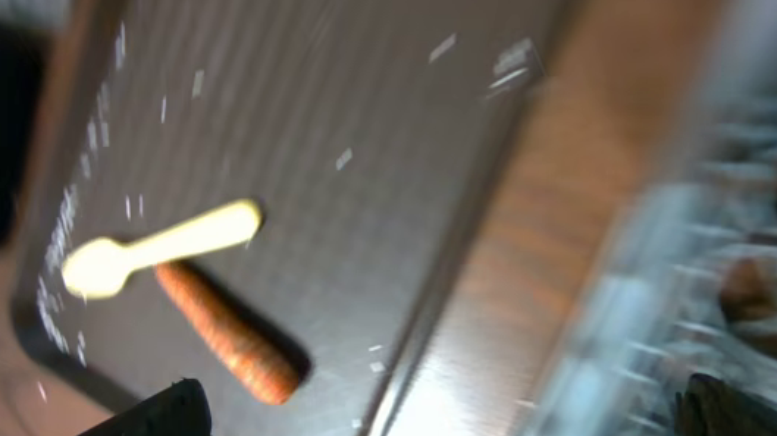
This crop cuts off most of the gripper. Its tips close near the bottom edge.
1. I'm the arm. In my wrist camera, how far is the black tray @ column 300, row 97 above or below where I'm pointing, in cm?
3.1 centimeters up
2. tcp to the black tray @ column 300, row 97 along the approach axis, how far
I need it in cm.
23.6 centimeters
3. How far left/right must the TCP travel to sit in line with the black tray @ column 300, row 97, in cm?
8.5 centimeters to the left
